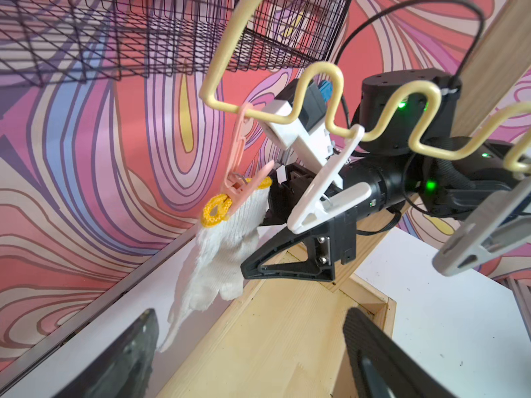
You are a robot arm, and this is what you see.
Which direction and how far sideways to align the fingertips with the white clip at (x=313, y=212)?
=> 1.9 in to the right.
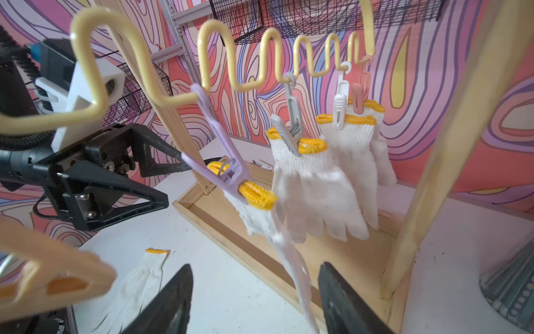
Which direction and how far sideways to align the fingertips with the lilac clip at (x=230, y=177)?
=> 0.8 in to the left.
